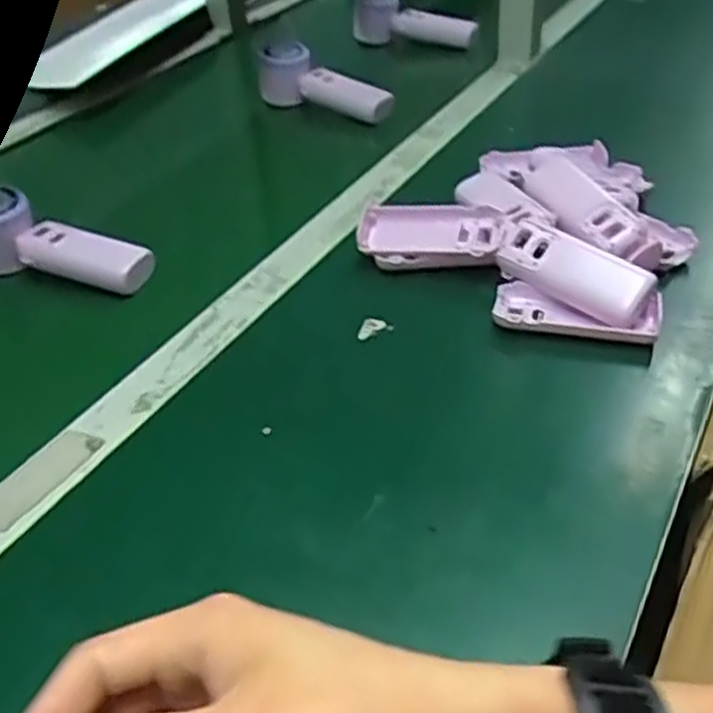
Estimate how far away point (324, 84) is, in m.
0.818
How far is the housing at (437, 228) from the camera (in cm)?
58.5
